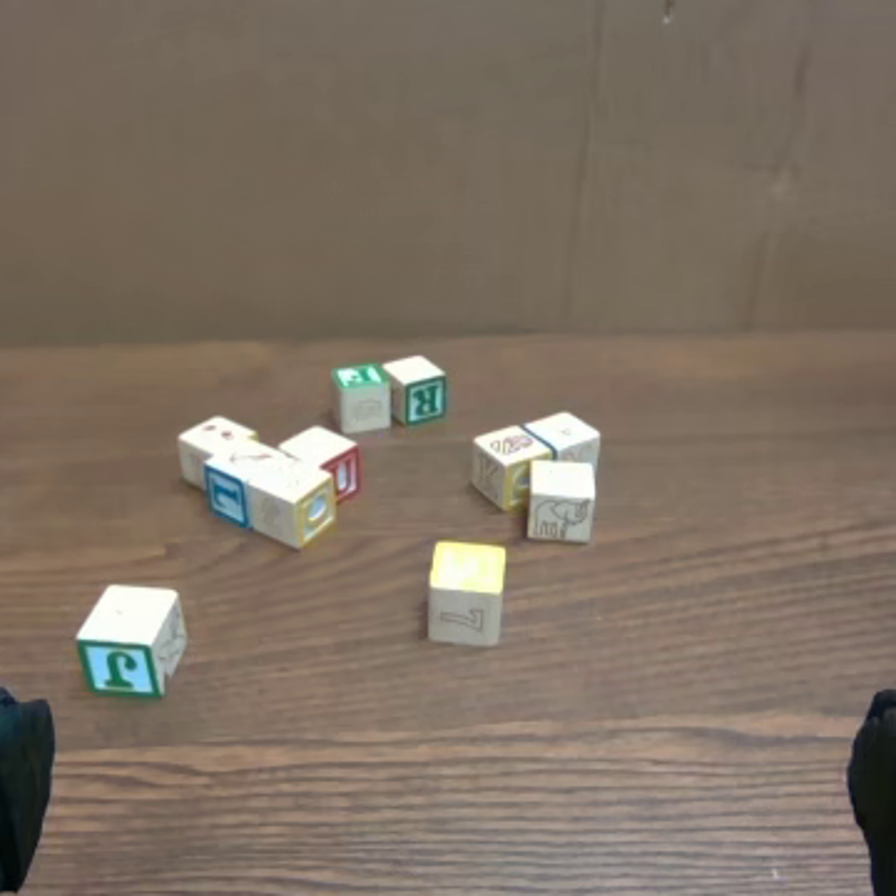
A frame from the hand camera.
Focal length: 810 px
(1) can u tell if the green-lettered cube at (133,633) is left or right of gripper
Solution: left
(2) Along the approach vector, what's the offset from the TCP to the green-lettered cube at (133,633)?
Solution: approx. 16.9 cm
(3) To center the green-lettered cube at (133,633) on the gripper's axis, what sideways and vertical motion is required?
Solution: 10.7 cm to the left, 12.1 cm down
